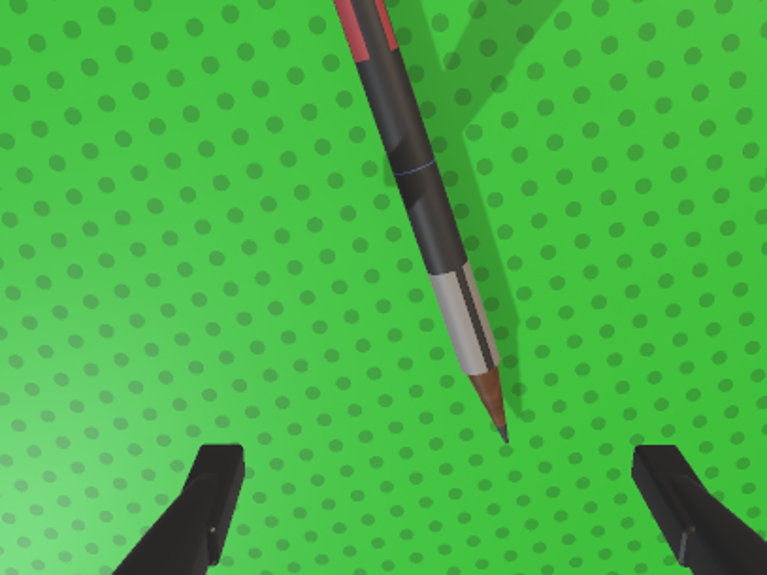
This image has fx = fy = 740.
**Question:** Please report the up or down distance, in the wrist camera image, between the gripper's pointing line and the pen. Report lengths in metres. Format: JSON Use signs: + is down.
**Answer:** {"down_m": -0.056}

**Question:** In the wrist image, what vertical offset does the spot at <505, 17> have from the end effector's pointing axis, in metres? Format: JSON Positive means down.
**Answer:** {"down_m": -0.081}

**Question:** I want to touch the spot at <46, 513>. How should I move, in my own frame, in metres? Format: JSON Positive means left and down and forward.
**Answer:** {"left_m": 0.103, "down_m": 0.049, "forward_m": 0.048}

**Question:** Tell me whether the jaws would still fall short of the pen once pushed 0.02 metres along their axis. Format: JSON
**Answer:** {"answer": true}

